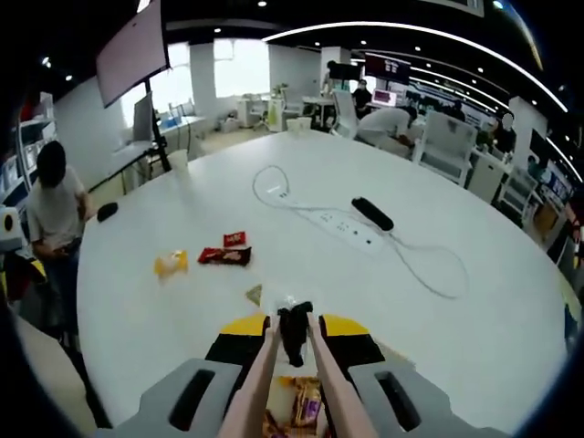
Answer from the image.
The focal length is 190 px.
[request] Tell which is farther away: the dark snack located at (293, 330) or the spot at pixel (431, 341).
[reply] spot at pixel (431, 341)
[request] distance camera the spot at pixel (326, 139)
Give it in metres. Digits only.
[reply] 0.860
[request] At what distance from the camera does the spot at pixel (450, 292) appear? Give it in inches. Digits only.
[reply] 9.8
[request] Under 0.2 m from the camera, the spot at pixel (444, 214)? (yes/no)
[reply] No
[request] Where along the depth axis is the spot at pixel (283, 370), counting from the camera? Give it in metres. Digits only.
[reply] 0.173
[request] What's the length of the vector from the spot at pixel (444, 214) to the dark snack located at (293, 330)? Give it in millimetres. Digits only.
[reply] 523
